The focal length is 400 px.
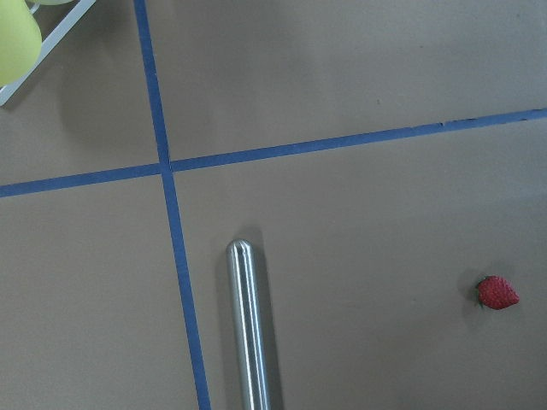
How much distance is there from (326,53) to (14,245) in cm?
32.3

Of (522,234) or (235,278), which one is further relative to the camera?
(522,234)

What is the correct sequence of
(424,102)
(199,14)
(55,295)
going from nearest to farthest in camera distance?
(55,295)
(199,14)
(424,102)

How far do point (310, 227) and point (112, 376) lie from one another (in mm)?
214

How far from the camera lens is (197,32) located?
0.36 meters

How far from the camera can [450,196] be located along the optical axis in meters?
0.38

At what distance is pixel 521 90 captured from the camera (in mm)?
398

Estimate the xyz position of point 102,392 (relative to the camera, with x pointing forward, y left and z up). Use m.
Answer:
(0.336, 0.145, -0.157)

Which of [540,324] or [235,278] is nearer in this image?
[235,278]

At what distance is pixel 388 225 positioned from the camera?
0.38 m

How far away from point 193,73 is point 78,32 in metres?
0.10

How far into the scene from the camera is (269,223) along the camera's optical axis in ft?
1.18

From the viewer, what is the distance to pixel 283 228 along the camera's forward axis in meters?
0.36

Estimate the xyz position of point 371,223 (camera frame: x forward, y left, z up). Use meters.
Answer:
(0.373, -0.091, -0.015)

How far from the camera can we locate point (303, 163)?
14.44 inches

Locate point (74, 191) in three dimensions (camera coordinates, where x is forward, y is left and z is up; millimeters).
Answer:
(340, 170, 13)

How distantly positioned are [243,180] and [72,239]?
0.506 ft

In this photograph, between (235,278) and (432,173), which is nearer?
(235,278)

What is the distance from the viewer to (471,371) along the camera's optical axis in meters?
0.38

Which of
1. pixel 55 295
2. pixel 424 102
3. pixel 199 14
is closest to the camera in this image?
pixel 55 295

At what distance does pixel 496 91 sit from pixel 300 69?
19.9 cm

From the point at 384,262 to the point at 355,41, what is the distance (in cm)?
21.1

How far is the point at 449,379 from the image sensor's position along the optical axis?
37.6 cm
